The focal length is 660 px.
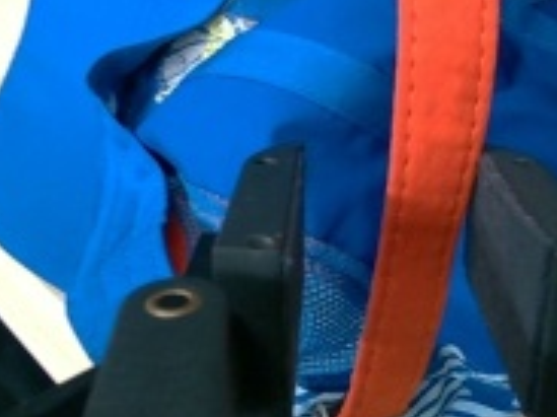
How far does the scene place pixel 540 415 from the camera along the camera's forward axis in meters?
0.076

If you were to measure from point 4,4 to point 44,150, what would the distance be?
0.305 ft

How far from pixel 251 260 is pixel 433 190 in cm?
2.8

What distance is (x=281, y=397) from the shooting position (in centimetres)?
7.9

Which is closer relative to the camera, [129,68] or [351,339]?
[351,339]

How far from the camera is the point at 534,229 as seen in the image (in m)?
0.073

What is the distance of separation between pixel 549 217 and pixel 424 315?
0.090 ft

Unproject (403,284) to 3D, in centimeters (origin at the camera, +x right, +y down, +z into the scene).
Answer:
(1.8, 1.1, 9.3)

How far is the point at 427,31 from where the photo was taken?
0.265 ft

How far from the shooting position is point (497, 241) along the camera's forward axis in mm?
83

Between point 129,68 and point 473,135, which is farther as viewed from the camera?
point 129,68

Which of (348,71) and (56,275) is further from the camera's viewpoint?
(56,275)

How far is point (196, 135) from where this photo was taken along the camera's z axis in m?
0.166

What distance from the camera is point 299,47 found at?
0.146 meters

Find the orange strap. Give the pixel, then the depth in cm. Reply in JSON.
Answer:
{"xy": [439, 138], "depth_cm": 8.5}

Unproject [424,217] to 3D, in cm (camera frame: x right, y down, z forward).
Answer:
(2.0, 0.1, 8.9)

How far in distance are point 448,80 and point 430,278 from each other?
0.028 metres

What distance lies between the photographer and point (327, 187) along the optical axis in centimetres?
12.6
